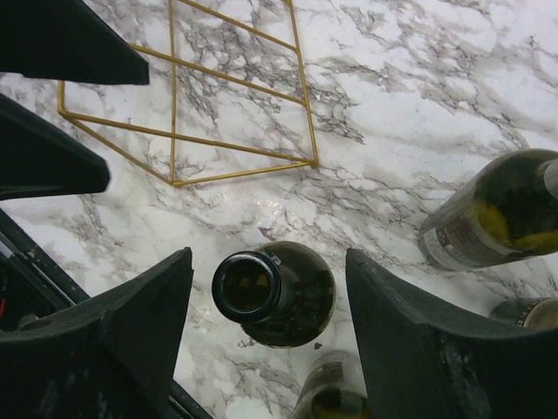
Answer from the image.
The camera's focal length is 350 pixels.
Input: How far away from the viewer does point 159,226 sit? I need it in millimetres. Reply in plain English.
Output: Approximately 471 mm.
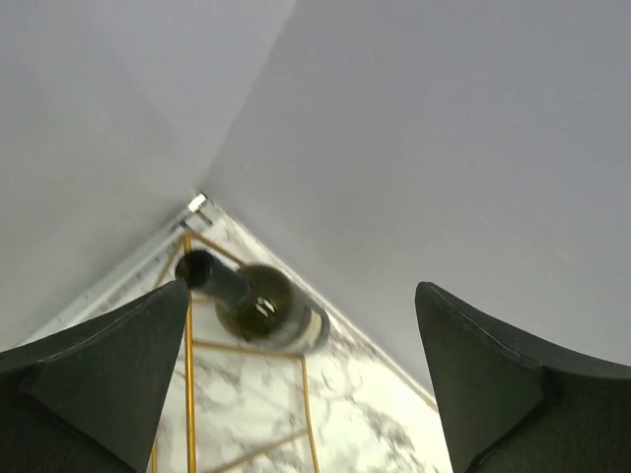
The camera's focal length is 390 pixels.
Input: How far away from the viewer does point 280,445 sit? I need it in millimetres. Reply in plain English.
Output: Approximately 471 mm.
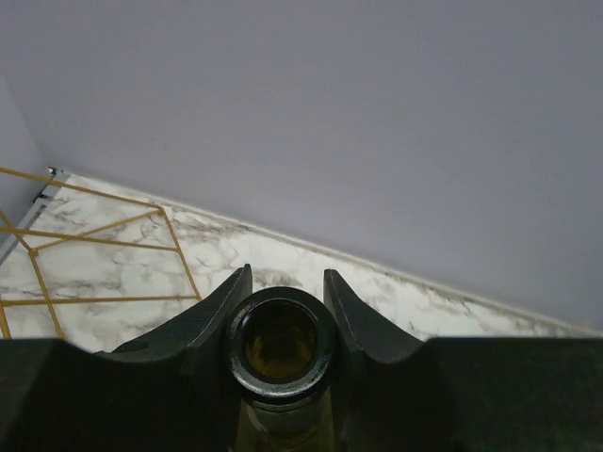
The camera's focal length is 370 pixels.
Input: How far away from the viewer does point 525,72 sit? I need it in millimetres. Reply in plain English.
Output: Approximately 374 mm.
